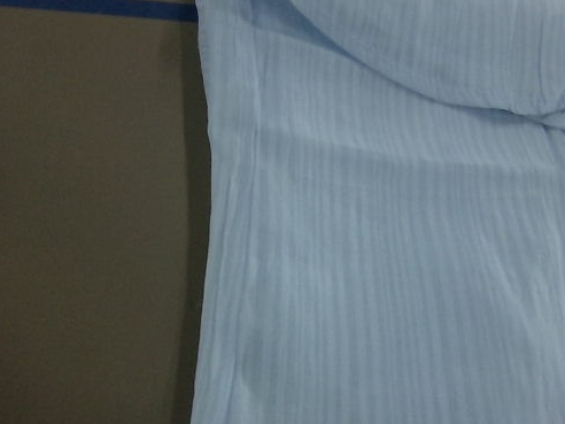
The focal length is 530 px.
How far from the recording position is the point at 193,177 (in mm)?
216

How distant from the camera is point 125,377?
0.182m

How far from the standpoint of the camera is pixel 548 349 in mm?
212

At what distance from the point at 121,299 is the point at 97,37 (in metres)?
0.116

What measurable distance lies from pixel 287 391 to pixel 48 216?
4.30 inches

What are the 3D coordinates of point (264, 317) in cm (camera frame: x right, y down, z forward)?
(-0.7, 3.9, 19.8)

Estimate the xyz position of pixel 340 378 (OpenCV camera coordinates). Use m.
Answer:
(0.021, 0.061, 0.194)

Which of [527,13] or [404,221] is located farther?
[527,13]

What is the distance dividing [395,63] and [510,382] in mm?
148

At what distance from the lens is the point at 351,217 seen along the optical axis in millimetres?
220

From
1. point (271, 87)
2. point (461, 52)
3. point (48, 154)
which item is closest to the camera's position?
point (48, 154)

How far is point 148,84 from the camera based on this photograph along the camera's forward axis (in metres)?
0.229

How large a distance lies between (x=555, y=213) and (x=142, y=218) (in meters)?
0.178

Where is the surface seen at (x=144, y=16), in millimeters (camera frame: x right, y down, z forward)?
(-61, -86, 242)

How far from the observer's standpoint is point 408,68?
9.98 inches

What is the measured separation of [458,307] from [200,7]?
172mm

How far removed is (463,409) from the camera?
0.197 m

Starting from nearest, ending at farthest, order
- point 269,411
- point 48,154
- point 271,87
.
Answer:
point 269,411, point 48,154, point 271,87

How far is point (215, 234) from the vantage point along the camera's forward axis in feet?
0.679

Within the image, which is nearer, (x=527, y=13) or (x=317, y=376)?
(x=317, y=376)

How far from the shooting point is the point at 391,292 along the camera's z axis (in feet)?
0.691

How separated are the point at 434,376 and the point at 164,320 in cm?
10.4

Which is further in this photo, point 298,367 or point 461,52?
point 461,52
